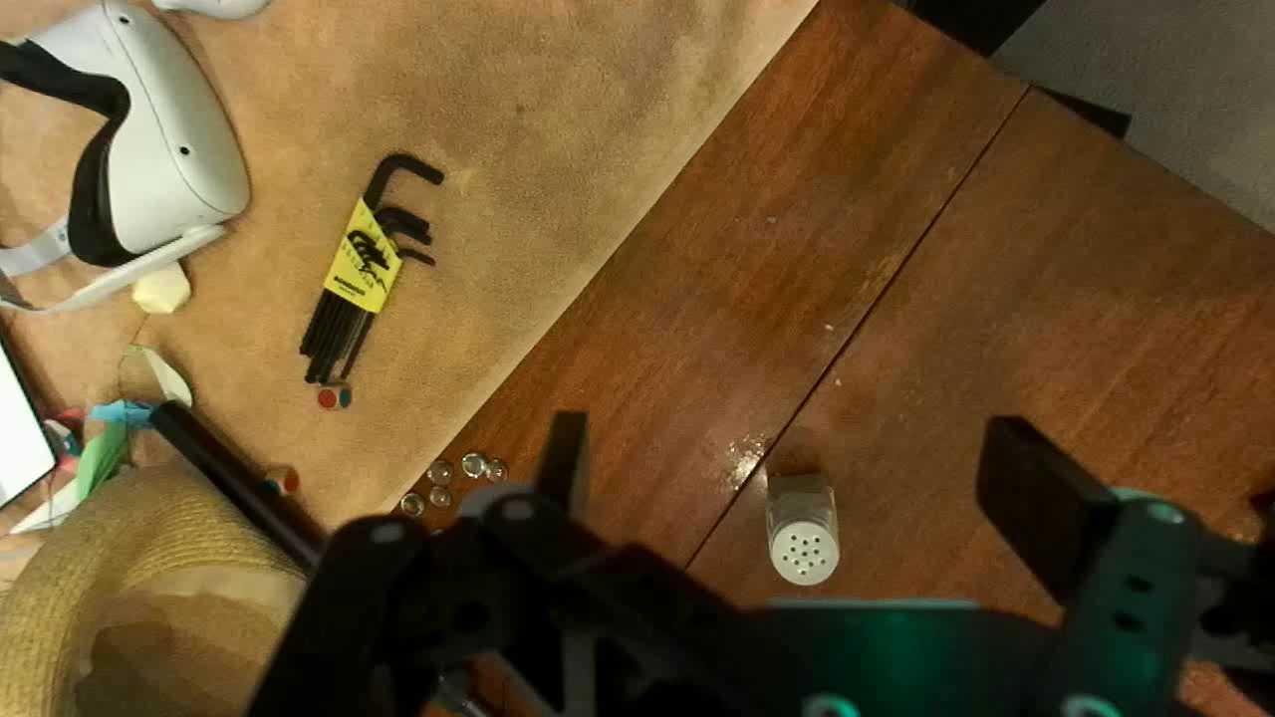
Estimate how far from the lens the round whitish lid near x=803, y=551 is. Use centimeters. -> 44.0 cm.
Looking at the picture, what's the actual width of the round whitish lid near x=803, y=551, in centimeters? -> 4.0 cm.
Say how far the round whitish lid near x=803, y=551 is from the tan cloth near x=560, y=98. Use centimeters. -> 35.5 cm.
